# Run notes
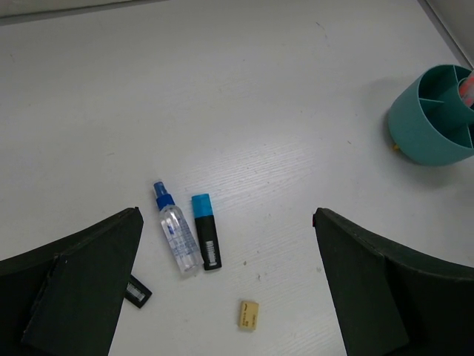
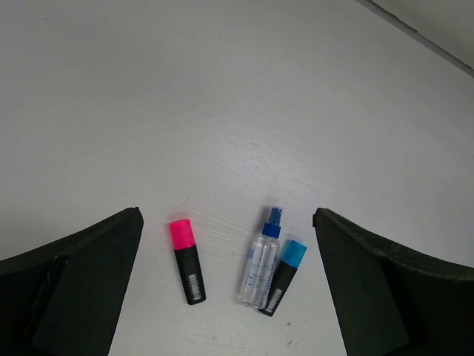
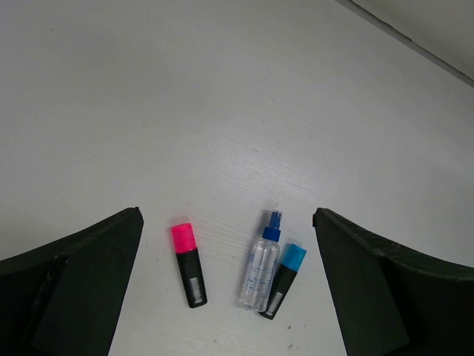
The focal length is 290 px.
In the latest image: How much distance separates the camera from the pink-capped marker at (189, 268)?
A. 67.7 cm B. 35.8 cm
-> B.
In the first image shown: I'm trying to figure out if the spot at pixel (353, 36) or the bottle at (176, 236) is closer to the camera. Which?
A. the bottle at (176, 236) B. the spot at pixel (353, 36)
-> A.
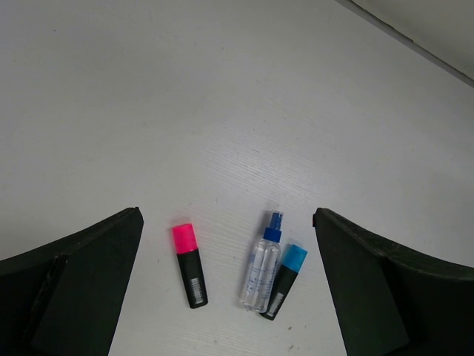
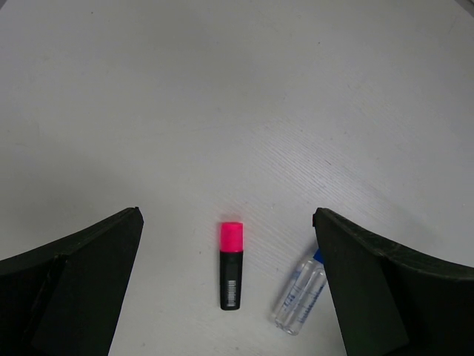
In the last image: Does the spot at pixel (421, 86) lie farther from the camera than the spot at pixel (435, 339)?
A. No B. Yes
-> B.
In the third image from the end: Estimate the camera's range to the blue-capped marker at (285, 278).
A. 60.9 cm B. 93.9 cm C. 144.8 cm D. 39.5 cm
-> D.
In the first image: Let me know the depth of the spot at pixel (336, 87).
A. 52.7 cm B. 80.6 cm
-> A.
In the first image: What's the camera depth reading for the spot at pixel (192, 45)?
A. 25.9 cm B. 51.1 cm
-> B.
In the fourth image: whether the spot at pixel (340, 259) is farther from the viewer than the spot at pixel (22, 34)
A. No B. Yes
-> A.
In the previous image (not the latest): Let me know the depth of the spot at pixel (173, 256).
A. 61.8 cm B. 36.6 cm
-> B.
